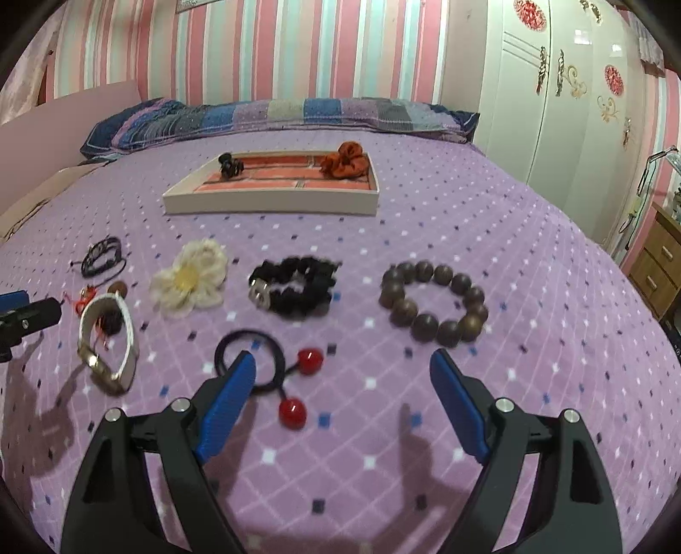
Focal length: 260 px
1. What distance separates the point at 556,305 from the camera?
214 mm.
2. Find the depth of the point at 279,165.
516 mm.
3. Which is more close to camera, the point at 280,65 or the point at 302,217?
The point at 302,217.
